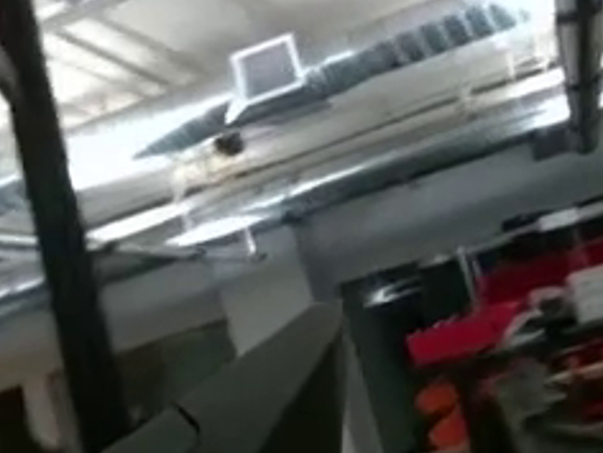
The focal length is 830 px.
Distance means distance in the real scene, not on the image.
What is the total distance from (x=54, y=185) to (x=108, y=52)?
3.534m

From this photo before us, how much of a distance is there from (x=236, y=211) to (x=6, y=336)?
1564mm

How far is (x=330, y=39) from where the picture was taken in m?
4.305

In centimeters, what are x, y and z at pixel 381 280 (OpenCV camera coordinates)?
(54.3, 34.9, 543.7)

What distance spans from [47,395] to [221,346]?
1067mm

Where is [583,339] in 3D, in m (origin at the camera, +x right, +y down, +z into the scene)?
(0.779, 0.310, 2.210)

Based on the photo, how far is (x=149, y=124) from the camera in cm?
472.2

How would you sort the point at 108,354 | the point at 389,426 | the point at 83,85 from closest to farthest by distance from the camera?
the point at 108,354 < the point at 83,85 < the point at 389,426

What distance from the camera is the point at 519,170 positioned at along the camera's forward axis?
5.247 m

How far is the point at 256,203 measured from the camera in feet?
18.071

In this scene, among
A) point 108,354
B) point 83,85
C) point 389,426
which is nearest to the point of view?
point 108,354

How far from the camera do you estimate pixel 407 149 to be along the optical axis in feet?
17.341

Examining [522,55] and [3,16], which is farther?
[522,55]

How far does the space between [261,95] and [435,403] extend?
2052 mm

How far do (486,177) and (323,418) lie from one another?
537.3 centimetres

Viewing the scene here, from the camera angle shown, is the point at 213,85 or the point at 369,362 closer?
the point at 213,85

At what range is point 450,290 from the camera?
17.408 feet

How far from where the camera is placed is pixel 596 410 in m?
2.213

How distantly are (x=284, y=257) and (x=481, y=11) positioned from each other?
224.1 cm

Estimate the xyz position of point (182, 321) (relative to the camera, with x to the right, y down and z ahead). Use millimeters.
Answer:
(-756, 613, 5583)

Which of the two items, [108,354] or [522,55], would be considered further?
[522,55]

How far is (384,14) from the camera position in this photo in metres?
4.308

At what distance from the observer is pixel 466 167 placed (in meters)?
5.366
